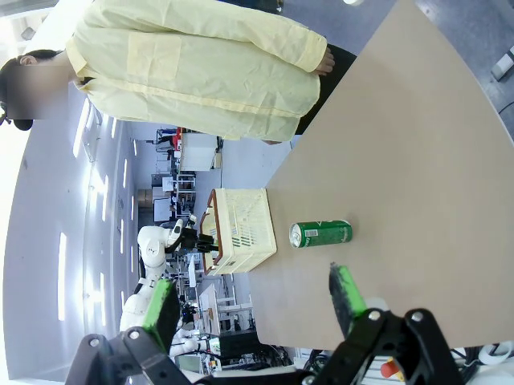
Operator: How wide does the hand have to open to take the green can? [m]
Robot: 0.048 meters.
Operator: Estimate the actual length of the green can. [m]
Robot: 0.137 meters.
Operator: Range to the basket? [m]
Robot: 0.996 meters.
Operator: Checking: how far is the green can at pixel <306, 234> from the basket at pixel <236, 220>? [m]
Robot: 0.460 meters.
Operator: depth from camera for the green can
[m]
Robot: 0.568 meters.
